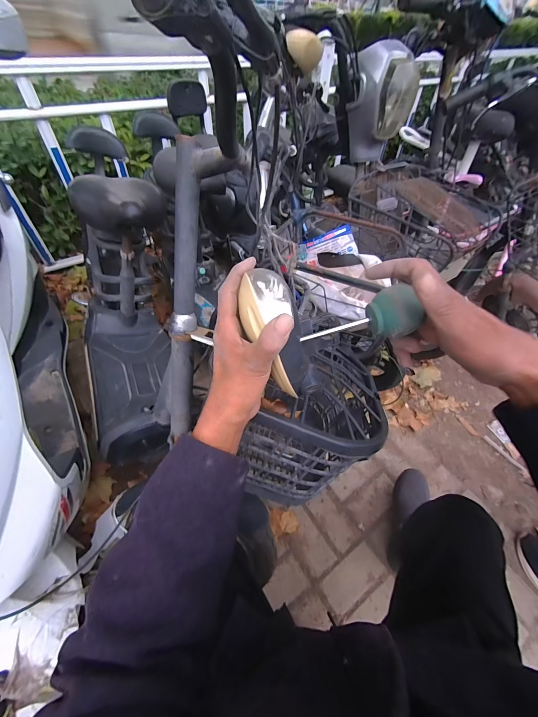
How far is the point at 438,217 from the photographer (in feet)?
3.558

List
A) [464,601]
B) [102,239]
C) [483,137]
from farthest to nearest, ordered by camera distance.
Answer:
[483,137], [102,239], [464,601]

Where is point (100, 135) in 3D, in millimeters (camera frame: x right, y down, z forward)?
(-617, -818, 1052)

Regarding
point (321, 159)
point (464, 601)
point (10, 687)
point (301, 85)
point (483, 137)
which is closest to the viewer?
point (464, 601)

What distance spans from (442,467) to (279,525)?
0.632 m

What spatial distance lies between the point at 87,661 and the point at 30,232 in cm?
185.8

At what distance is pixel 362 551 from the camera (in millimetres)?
870

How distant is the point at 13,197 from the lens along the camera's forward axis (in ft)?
4.381

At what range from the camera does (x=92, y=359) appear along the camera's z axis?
0.864 metres

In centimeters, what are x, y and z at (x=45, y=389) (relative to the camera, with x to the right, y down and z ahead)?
(-68.7, 9.7, 88.3)

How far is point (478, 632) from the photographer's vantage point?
0.372 meters

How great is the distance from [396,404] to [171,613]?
1.128 metres

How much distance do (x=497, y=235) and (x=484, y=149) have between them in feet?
3.870

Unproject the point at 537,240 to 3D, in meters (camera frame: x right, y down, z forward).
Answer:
(0.939, -0.412, 1.004)

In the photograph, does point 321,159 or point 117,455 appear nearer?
point 117,455

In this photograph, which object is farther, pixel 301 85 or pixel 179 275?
pixel 301 85

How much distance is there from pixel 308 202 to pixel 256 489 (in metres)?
1.464

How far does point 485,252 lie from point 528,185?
302 millimetres

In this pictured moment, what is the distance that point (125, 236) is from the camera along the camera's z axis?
0.833m

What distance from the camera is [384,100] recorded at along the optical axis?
658 millimetres

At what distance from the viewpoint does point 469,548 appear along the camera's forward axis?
1.413 feet

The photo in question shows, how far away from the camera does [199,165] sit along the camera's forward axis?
14.76 inches

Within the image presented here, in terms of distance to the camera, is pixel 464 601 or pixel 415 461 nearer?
pixel 464 601
